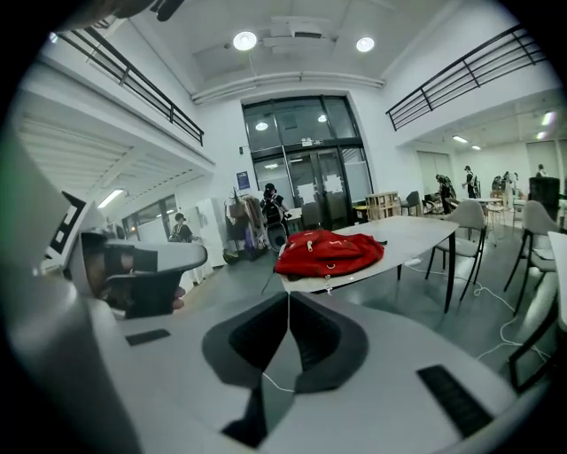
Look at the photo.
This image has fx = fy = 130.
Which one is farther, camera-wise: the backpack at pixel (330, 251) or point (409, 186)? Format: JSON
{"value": "point (409, 186)"}
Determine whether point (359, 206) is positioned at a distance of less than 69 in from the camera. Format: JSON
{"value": false}
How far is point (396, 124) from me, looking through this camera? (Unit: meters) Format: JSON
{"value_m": 3.043}
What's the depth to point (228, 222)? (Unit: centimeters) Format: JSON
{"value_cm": 295.9}
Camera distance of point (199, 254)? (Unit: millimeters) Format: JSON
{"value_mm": 125}
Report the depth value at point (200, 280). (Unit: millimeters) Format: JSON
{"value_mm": 2493}
